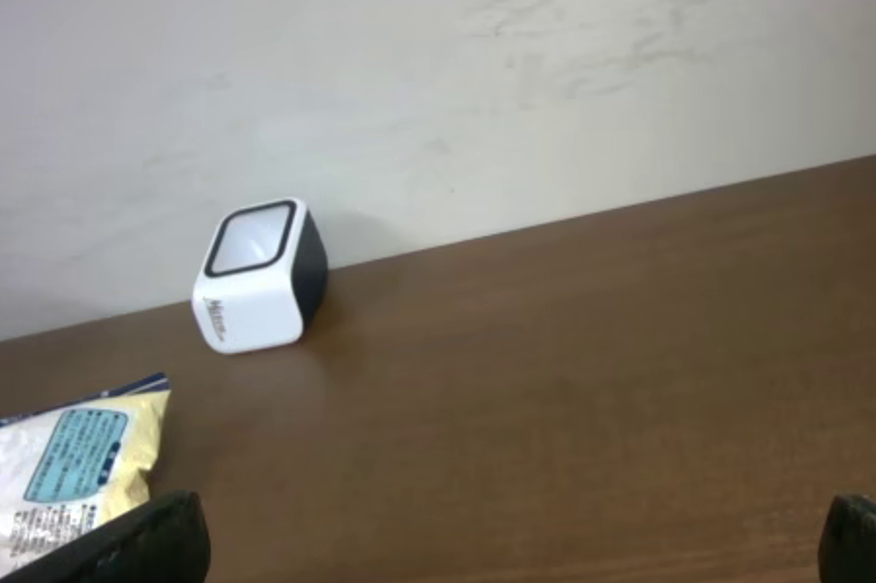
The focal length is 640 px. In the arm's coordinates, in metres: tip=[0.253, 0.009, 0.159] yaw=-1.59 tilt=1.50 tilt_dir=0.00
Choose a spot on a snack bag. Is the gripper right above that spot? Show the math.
Snack bag: pixel (2, 492)
Going straight down, the gripper lands: below the picture
Error right in the picture ≈ -0.297 m
Error up in the picture ≈ 0.165 m
Picture right, in the arm's axes = (cos(yaw), sin(yaw)) = (cos(-1.59), sin(-1.59)) = (-0.019, -1.000)
Picture up, in the arm's axes = (-sin(yaw), cos(yaw)) = (1.000, -0.019)
Move = error right × picture right + error up × picture up = -0.297 × (-0.019, -1.000) + 0.165 × (1.000, -0.019) = (0.171, 0.294) m
Goal = tip + move = (0.253, 0.009) + (0.171, 0.294) = (0.424, 0.303) m
Distance to move = √(0.171² + 0.294²) = 0.340 m
Lined up (within 0.02 m)? 0.340 ≥ 0.02, so no
